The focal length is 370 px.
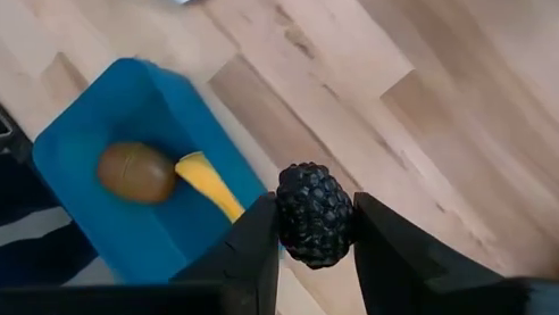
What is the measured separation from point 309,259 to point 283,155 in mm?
211

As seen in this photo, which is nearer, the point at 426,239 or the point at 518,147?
the point at 426,239

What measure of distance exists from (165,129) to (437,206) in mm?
237

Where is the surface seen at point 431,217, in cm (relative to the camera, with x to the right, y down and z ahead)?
(11.9, 4.7, 28.9)

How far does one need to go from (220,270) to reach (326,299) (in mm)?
288

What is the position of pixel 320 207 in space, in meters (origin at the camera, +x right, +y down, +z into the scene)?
(0.011, 0.013, 0.095)

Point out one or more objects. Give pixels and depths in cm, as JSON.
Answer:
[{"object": "small black bumpy berry", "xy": [314, 215], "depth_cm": 9.5}]

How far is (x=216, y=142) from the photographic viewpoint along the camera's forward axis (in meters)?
0.284

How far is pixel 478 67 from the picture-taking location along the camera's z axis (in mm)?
257

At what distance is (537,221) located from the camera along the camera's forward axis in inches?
10.61

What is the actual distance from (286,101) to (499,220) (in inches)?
7.33

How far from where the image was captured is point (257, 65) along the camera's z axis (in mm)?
297

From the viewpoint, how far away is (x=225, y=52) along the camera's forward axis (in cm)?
30.2

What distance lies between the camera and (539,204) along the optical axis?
0.875 ft

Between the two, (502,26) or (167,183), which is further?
(167,183)

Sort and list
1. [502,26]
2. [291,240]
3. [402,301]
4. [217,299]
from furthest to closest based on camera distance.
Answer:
[502,26] → [291,240] → [402,301] → [217,299]

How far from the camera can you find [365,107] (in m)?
0.283

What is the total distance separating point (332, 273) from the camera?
32.0cm
